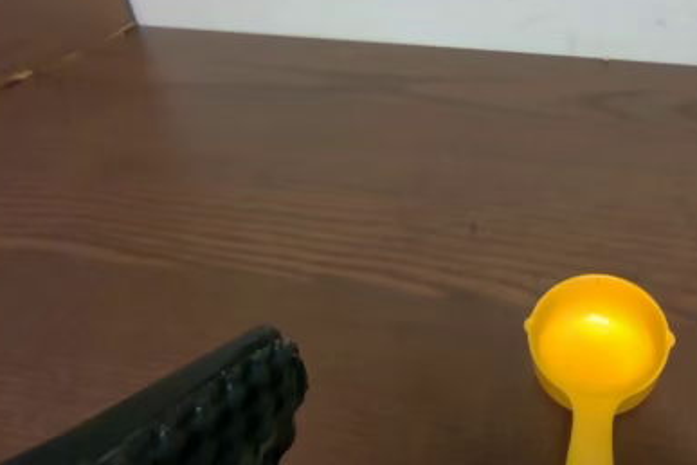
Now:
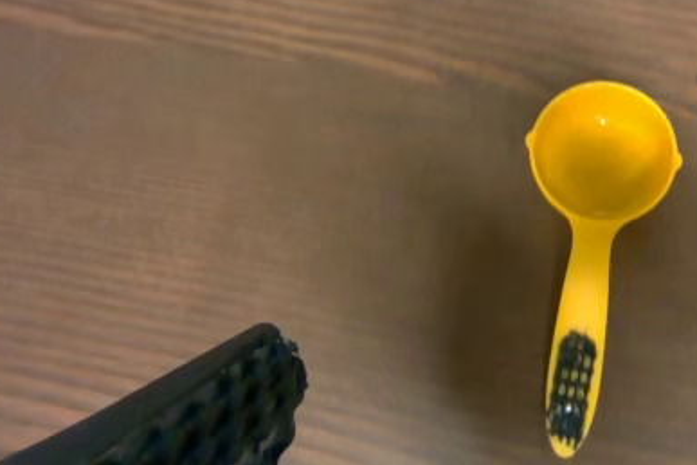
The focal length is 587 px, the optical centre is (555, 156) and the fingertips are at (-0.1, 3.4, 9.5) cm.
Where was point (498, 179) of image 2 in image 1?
[496, 377]
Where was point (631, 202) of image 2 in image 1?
[629, 379]
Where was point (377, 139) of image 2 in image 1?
[379, 345]
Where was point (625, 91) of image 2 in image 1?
[617, 281]
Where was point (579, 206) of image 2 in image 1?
[577, 385]
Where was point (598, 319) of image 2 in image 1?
out of view
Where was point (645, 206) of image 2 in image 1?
[643, 382]
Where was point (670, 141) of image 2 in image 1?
[662, 322]
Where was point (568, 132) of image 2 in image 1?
[564, 316]
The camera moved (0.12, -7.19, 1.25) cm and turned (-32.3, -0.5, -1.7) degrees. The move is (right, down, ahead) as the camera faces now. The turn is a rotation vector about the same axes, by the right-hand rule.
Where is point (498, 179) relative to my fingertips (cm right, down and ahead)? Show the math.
Match in image 1: (496, 377)
Lens distortion: small
With the camera's turn undone = (496, 377) rotated by (32.3, 0.5, 1.7) degrees = (502, 33)
Disparity in y = 33 - 179 = -146 px
Pixels from centre = 33 - 156 = -123 px
Depth = (focal length * move down - pixels from centre * move ahead) / disparity = (587 * (-7.19) - (-123) * 1.25) / (-146) = (-4220.53 - (-153.75)) / (-146) = -4066.78 / (-146) = 27.9 cm
Right of the camera = (x - centre x) * depth / focal length = (498 - 555) * 27.9 / 587 = -2.7 cm
Down from the camera = (y - centre y) * depth / focal length = (179 - 156) * 27.9 / 587 = 1.1 cm
From the fingertips = (right, down, depth) - fingertips = (-2.7, 1.1, 27.9) - (-0.1, 3.4, 9.5) = (-2.6, -2.3, 18.4) cm
Would closing now pinch that exact spot? no
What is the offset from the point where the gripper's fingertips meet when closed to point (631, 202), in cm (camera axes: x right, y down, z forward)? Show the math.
Match in image 1: (629, 379)
Lens distortion: small
With the camera's turn undone = (629, 379) rotated by (32.3, 0.5, 1.7) degrees = (629, 39)
Disparity in y = 39 - 202 = -163 px
Pixels from centre = 39 - 156 = -117 px
Depth = (focal length * move down - pixels from centre * move ahead) / disparity = (587 * (-7.19) - (-117) * 1.25) / (-163) = (-4220.53 - (-146.25)) / (-163) = -4074.28 / (-163) = 25.0 cm
Right of the camera = (x - centre x) * depth / focal length = (631 - 555) * 25.0 / 587 = 3.2 cm
Down from the camera = (y - centre y) * depth / focal length = (202 - 156) * 25.0 / 587 = 2.0 cm
From the fingertips = (right, down, depth) - fingertips = (3.2, 2.0, 25.0) - (-0.1, 3.4, 9.5) = (3.3, -1.4, 15.5) cm
Would closing now pinch that exact spot? no
